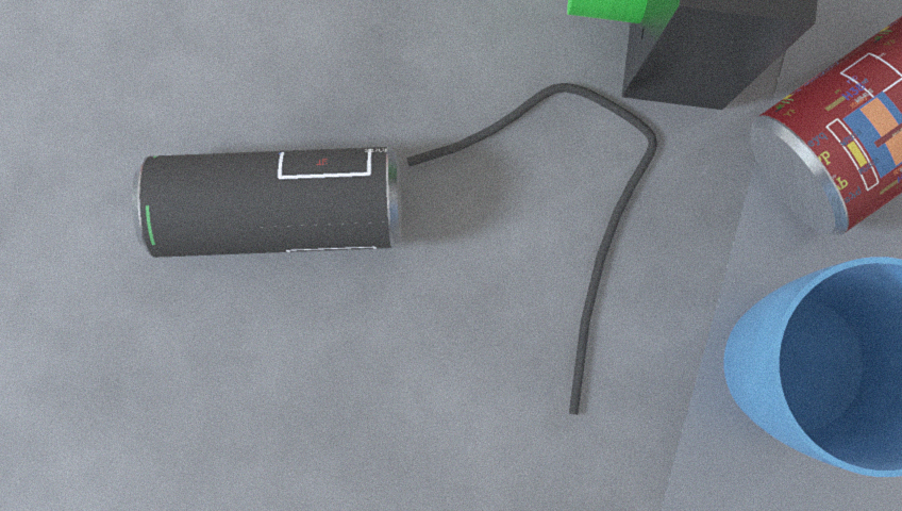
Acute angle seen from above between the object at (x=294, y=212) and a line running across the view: 2°
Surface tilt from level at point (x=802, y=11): 0°
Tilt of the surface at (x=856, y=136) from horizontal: 1°
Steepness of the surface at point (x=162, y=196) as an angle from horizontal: 3°
